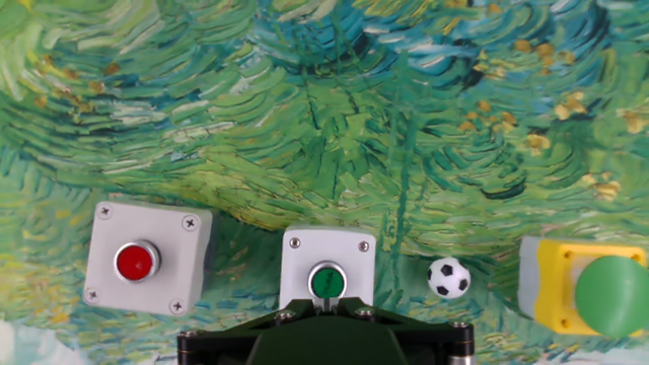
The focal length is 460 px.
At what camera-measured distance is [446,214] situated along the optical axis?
0.417 m

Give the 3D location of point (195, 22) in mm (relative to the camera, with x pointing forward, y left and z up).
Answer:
(409, 119, 148)

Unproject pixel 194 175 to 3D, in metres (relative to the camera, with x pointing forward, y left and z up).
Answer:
(0.409, 0.120, 0.012)

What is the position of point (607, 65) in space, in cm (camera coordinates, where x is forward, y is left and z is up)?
(42.3, -25.8, 11.4)

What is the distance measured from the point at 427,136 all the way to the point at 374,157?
5.2 cm

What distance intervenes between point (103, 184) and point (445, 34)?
1.095 feet

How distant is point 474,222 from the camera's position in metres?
0.418

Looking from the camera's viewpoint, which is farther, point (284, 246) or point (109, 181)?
point (109, 181)

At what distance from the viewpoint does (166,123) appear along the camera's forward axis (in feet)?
1.341

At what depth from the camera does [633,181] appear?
0.423 meters

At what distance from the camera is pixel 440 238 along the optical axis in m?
0.417

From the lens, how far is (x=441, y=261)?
1.292 feet

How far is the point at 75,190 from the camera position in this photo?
15.94 inches

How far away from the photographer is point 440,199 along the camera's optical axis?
417 millimetres

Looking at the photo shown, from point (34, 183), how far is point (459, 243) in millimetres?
382

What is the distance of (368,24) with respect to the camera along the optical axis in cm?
41.5

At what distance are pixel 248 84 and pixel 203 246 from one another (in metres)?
0.152

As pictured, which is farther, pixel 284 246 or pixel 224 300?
pixel 224 300

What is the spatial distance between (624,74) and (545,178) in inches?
4.82

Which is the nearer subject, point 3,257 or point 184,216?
point 184,216

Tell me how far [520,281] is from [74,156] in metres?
0.412
